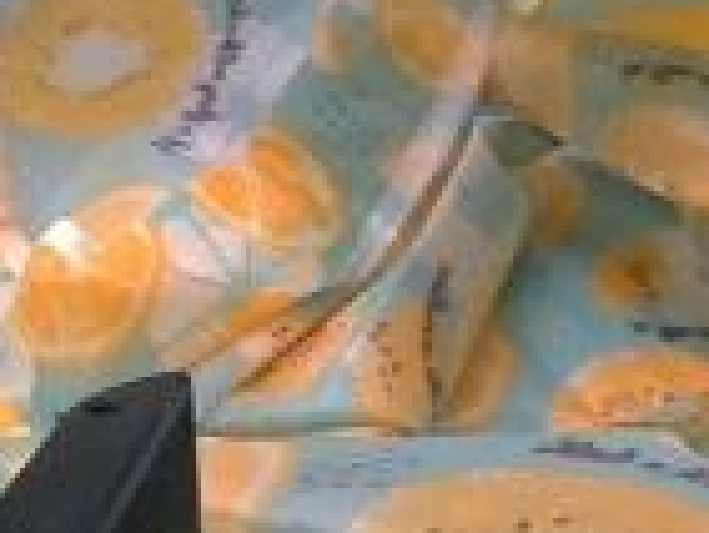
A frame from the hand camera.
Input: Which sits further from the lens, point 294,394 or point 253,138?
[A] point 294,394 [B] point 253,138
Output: B
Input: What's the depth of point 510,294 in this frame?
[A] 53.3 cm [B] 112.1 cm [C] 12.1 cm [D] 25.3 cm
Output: D
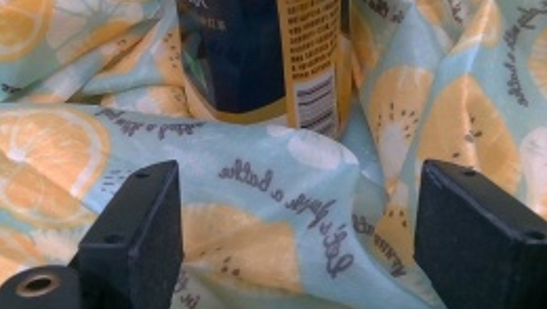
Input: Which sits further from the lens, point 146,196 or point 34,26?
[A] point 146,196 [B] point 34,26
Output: B
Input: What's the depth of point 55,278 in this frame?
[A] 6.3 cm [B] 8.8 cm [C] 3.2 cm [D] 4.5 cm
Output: A
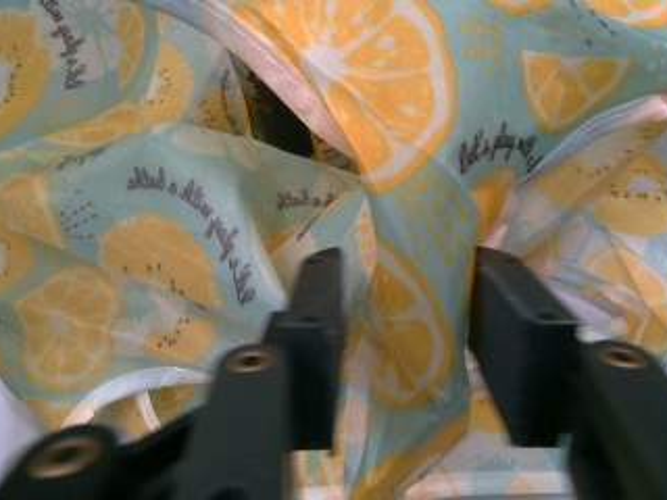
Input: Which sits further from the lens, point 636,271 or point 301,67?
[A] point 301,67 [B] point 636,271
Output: B
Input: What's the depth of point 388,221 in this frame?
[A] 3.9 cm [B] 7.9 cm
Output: B
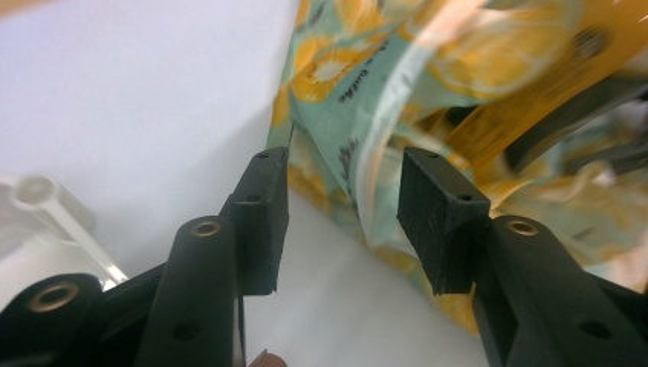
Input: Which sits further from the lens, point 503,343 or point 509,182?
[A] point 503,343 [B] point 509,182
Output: B
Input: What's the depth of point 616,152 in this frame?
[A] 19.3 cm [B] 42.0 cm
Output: A
